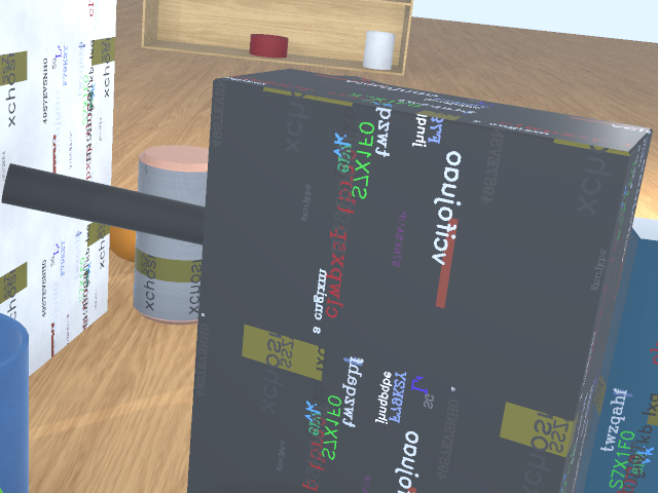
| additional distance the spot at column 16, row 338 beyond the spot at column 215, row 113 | 79 mm |
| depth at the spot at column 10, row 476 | 402 mm |
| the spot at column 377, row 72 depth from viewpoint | 2257 mm |
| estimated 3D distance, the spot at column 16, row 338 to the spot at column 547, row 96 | 1919 mm |
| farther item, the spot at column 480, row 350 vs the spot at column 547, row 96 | the spot at column 547, row 96 |
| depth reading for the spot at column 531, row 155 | 294 mm |
